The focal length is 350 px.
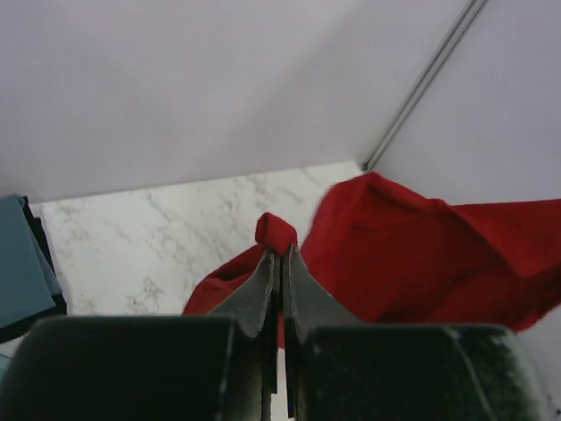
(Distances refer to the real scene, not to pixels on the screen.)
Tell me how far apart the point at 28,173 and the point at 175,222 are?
28.3cm

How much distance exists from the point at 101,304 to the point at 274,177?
508 millimetres

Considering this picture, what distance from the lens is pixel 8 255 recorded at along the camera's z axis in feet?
1.78

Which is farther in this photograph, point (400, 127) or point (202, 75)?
point (400, 127)

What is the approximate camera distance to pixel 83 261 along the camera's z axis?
2.169ft

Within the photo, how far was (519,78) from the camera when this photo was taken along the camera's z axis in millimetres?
716

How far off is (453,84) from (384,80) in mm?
167

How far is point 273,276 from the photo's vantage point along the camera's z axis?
0.352 ft

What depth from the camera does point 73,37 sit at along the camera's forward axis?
1.648 feet

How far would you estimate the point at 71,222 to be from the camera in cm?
70.2

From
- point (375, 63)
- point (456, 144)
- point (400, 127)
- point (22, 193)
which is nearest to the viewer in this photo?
point (22, 193)

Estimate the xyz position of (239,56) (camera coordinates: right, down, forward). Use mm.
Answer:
(-75, -281, 637)

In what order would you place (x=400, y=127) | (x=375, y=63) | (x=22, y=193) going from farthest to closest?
(x=400, y=127), (x=375, y=63), (x=22, y=193)

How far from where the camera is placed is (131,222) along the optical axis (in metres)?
0.74

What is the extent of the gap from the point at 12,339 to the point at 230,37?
60.4 cm

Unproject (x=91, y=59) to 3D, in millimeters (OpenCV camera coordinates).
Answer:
(-290, -232, 535)

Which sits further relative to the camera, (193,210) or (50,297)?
(193,210)

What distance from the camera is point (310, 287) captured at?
0.321 ft

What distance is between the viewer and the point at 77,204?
2.395ft

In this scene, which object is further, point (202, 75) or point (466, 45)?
point (466, 45)

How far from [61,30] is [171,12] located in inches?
6.06

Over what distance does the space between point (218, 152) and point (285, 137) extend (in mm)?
174

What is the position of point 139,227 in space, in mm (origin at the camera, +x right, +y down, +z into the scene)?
(-296, 37, 738)
